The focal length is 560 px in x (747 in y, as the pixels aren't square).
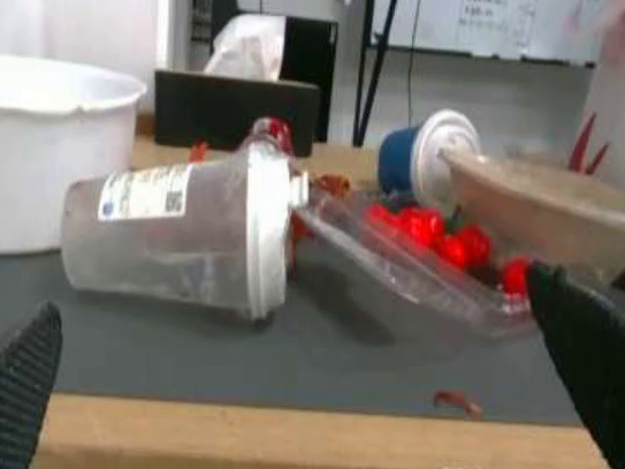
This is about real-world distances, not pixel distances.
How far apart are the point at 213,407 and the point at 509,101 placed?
313.7cm

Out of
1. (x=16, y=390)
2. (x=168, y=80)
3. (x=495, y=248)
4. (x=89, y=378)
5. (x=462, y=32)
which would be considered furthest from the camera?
(x=462, y=32)

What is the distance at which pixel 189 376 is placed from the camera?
11.95 inches

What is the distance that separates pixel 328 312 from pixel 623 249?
0.209 meters

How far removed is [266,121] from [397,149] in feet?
0.513

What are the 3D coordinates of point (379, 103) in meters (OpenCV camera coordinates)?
(0.341, -0.509, 3.016)

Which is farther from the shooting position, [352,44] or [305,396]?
[352,44]

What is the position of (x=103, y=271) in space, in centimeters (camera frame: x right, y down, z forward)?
(-13.4, 1.8, 34.6)

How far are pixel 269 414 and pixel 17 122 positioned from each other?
8.88 inches

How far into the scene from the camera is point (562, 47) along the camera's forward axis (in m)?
2.890

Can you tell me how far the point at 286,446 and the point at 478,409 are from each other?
11.4 centimetres

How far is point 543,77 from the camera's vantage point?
3.157 m

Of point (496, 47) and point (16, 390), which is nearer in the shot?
point (16, 390)

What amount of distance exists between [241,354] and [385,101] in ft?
9.131

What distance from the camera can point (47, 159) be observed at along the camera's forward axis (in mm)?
376

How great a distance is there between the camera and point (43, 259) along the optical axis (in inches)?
15.58

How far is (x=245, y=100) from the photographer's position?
2.485ft

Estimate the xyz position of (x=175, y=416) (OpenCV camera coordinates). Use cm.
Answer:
(-6.9, 6.9, 27.4)

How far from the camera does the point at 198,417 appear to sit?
10.93 inches

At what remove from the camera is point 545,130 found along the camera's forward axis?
3239 mm

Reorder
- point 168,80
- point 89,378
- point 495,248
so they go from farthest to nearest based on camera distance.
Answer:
point 168,80, point 495,248, point 89,378

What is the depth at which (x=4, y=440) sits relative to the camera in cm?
8.6

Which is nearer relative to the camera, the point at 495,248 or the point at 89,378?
the point at 89,378
